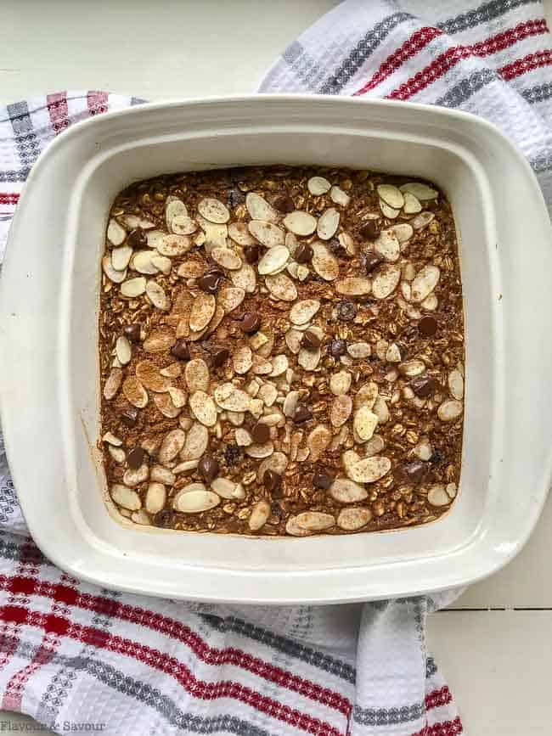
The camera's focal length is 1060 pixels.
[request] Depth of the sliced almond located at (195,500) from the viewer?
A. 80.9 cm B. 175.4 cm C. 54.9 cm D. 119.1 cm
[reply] C.
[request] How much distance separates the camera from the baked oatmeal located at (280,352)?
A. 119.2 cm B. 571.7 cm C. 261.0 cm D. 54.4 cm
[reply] D.
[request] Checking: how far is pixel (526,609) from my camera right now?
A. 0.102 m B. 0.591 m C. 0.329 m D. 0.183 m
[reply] B.
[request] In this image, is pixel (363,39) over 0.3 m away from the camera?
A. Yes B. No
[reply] A.
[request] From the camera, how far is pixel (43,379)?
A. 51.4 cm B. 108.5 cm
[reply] A.
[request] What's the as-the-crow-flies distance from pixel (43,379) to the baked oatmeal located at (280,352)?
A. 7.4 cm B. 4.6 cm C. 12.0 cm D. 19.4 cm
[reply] C.
